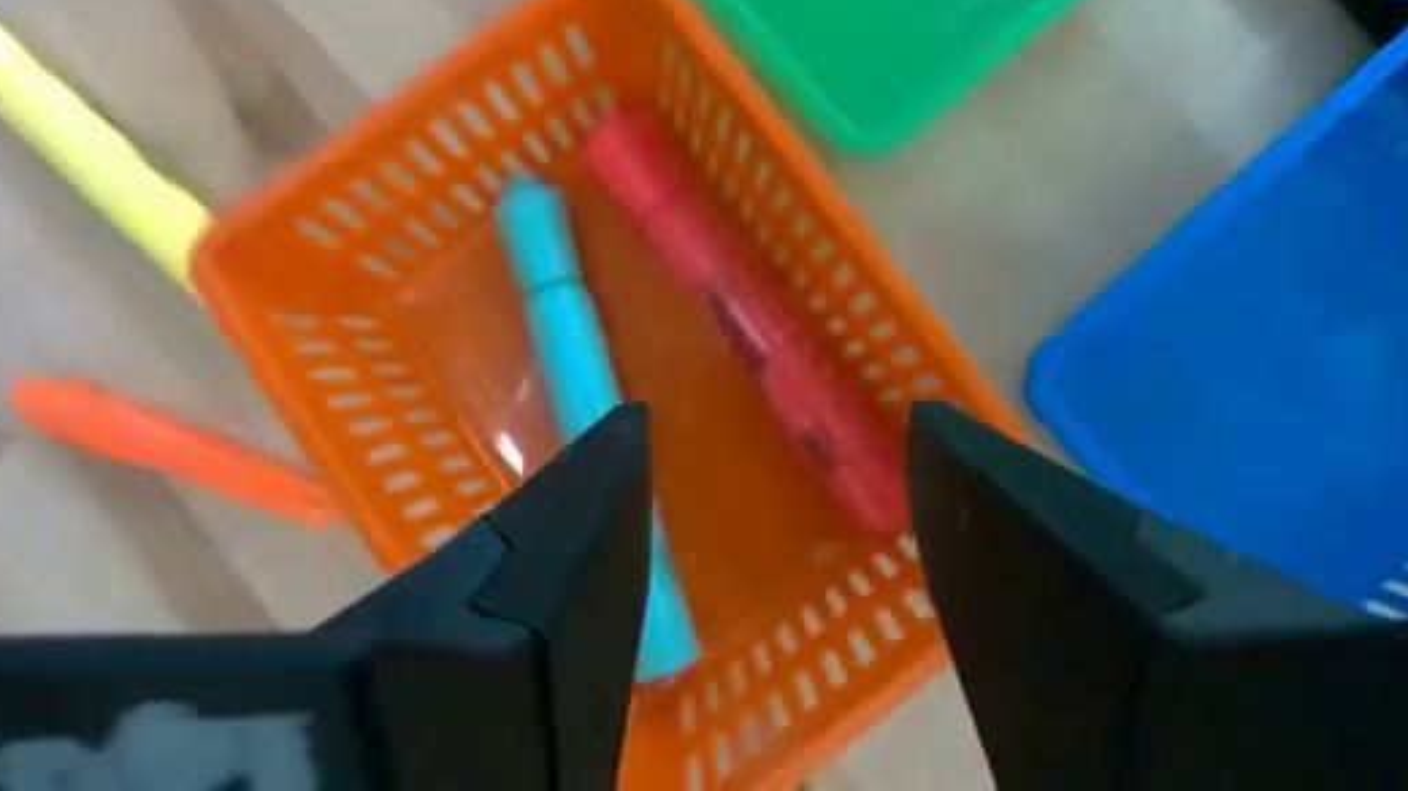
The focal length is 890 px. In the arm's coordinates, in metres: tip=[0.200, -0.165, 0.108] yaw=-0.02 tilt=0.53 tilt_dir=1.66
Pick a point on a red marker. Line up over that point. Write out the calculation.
Red marker: at (745, 345)
Where the gripper would land: (784, 443)
Offset right in the picture ≈ -0.009 m
Offset up in the picture ≈ 0.024 m
Picture right, in the arm's axes = (cos(yaw), sin(yaw)) = (cos(-0.02), sin(-0.02)) = (1.000, -0.020)
Picture up, in the arm's axes = (-sin(yaw), cos(yaw)) = (0.020, 1.000)
Move = offset right × picture right + offset up × picture up = -0.009 × (1.000, -0.020) + 0.024 × (0.020, 1.000) = (-0.009, 0.024) m
Target = tip + move = (0.200, -0.165) + (-0.009, 0.024) = (0.191, -0.141) m
Length of the move = √((-0.009)² + 0.024²) = 0.026 m
Lined up before moving (within 0.02 m)? 0.026 ≥ 0.02, so no
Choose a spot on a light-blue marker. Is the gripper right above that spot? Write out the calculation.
Light-blue marker: at (575, 383)
Where the gripper would land: (784, 443)
Offset right in the picture ≈ -0.048 m
Offset up in the picture ≈ 0.014 m
Picture right, in the arm's axes = (cos(yaw), sin(yaw)) = (cos(-0.02), sin(-0.02)) = (1.000, -0.020)
Picture up, in the arm's axes = (-sin(yaw), cos(yaw)) = (0.020, 1.000)
Move = offset right × picture right + offset up × picture up = -0.048 × (1.000, -0.020) + 0.014 × (0.020, 1.000) = (-0.048, 0.015) m
Target = tip + move = (0.200, -0.165) + (-0.048, 0.015) = (0.152, -0.150) m
Length of the move = √((-0.048)² + 0.015²) = 0.050 m
Lined up (within 0.02 m)? 0.050 ≥ 0.02, so no
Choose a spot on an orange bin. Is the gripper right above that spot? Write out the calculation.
Orange bin: at (315, 223)
Where the gripper would land: (784, 443)
Offset right in the picture ≈ -0.099 m
Offset up in the picture ≈ 0.046 m
Picture right, in the arm's axes = (cos(yaw), sin(yaw)) = (cos(-0.02), sin(-0.02)) = (1.000, -0.020)
Picture up, in the arm's axes = (-sin(yaw), cos(yaw)) = (0.020, 1.000)
Move = offset right × picture right + offset up × picture up = -0.099 × (1.000, -0.020) + 0.046 × (0.020, 1.000) = (-0.098, 0.048) m
Target = tip + move = (0.200, -0.165) + (-0.098, 0.048) = (0.102, -0.117) m
Length of the move = √((-0.098)² + 0.048²) = 0.109 m
Lined up (within 0.02 m)? 0.109 ≥ 0.02, so no
